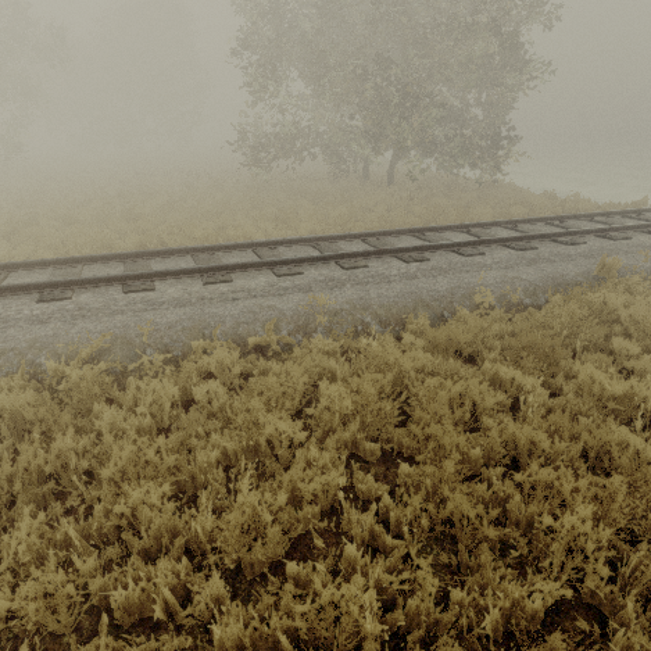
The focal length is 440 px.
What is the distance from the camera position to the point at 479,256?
9986mm

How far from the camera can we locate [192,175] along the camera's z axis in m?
25.0

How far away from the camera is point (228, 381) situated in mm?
5951

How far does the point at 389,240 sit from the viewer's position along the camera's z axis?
36.7 ft

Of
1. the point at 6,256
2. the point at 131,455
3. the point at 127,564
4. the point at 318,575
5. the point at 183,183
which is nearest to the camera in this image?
the point at 318,575

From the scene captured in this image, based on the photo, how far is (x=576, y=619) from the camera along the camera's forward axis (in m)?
3.47

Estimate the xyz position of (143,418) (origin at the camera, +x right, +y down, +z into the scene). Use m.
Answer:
(-2.15, 1.09, 5.00)

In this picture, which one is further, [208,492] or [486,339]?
[486,339]

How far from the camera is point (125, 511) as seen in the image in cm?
363

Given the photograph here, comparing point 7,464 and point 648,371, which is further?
point 648,371

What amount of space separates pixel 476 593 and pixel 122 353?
521cm

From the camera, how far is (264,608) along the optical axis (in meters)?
3.05

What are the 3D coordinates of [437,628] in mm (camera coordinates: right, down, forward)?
(773, 2129, 3167)

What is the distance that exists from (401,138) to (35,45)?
83.2 feet

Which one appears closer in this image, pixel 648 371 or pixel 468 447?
pixel 468 447

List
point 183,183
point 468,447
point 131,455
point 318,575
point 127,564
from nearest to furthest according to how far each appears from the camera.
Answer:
point 318,575 < point 127,564 < point 131,455 < point 468,447 < point 183,183

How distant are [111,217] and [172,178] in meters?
11.8

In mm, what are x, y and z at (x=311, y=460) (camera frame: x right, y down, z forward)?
(-156, 1334, 4366)

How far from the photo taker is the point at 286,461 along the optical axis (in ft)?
15.5
